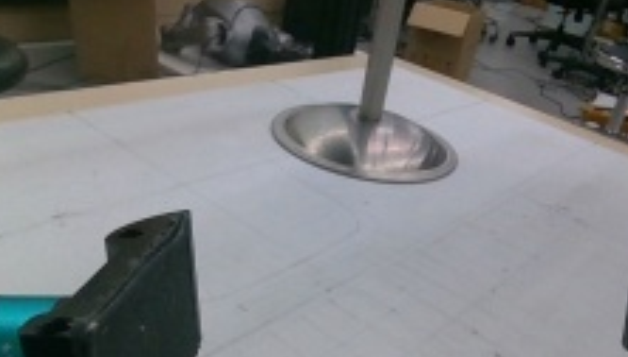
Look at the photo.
- point-to-point distance the point at <9, 35>–the point at <405, 140> (cm): 241
- range to the point at <9, 35> (cm): 248
- the point at <366, 145> distance from lens (cm): 46
- distance camera to the point at <405, 140> (cm): 49
- farthest of the point at <256, 35> and the point at <173, 310>: point at <256, 35>
- camera depth of the point at <134, 327> (cm): 7
- viewer distance to the point at <230, 191> (cm): 38
